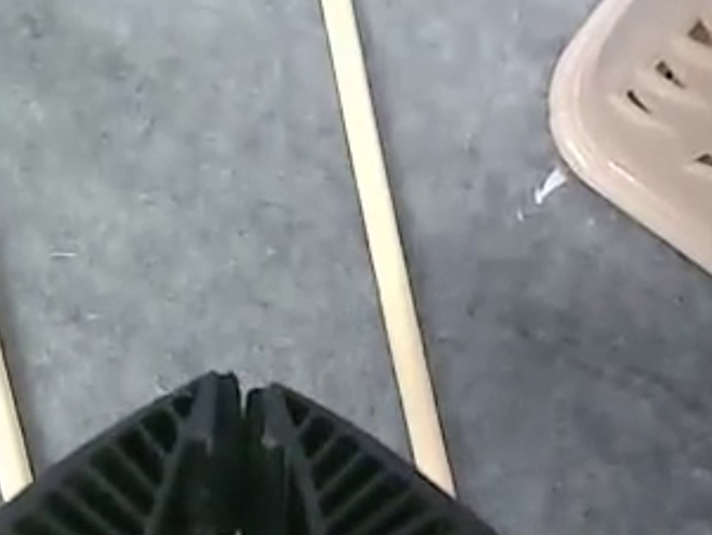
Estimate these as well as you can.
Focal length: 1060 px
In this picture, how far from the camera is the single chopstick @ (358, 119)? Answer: 20.0 cm.
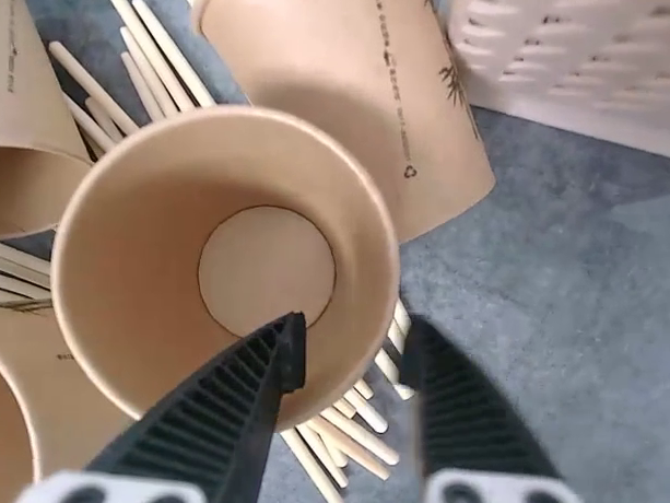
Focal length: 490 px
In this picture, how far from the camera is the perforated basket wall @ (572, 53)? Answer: 13.0 cm.
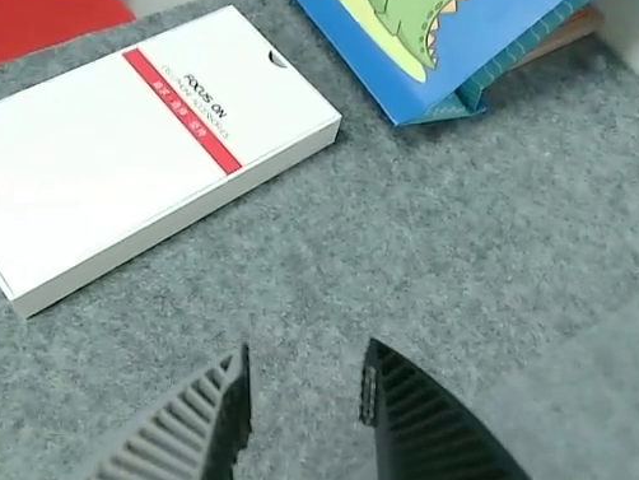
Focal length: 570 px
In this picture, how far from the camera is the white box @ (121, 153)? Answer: 26.6 cm.
